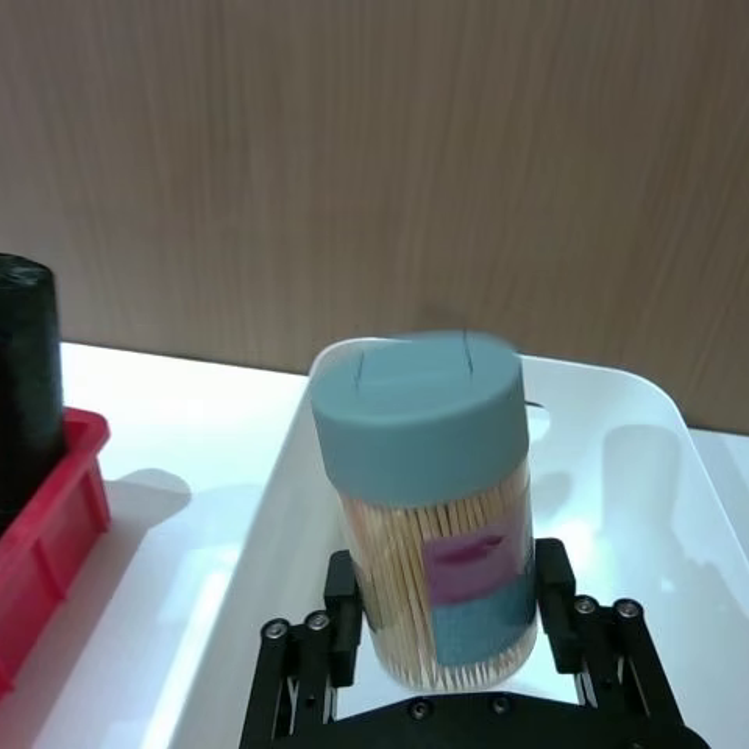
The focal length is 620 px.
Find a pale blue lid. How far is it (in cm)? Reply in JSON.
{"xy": [422, 417], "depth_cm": 11.0}
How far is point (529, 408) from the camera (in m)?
0.358
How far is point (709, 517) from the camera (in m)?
0.273
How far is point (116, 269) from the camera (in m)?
0.461
